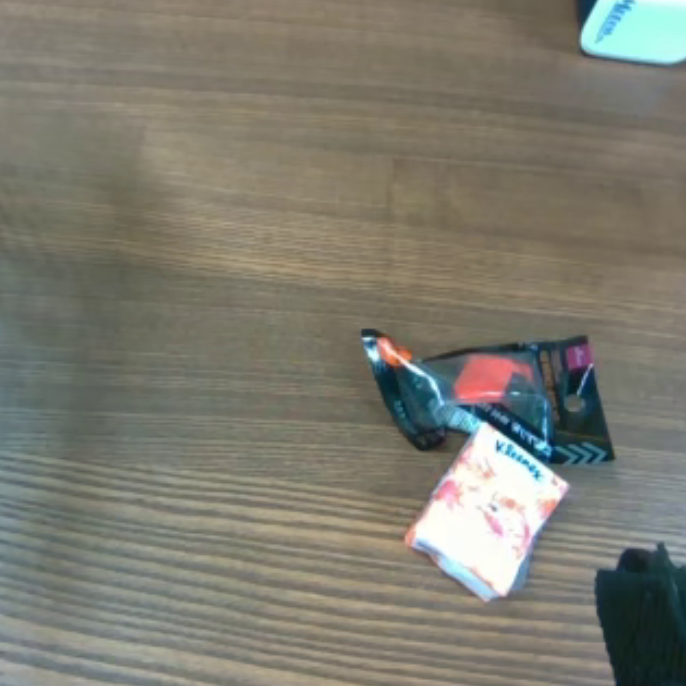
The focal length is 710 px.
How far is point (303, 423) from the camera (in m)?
0.392
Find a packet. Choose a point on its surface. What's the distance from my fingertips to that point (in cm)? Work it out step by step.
Where the fingertips would meet: at (250, 590), depth ≈ 9.5 cm
Packet: at (519, 388), depth ≈ 38.3 cm
Forward = object depth - fingertip depth = 38.3 - 9.5 = 28.8 cm
Right of the fingertips ≈ 14.3 cm
Down from the fingertips ≈ -0.8 cm
Total distance = √(forward² + right² + down²) = √(28.8² + 14.3² + (-0.8)²) = 32.2 cm
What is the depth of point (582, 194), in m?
0.468
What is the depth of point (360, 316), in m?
0.419
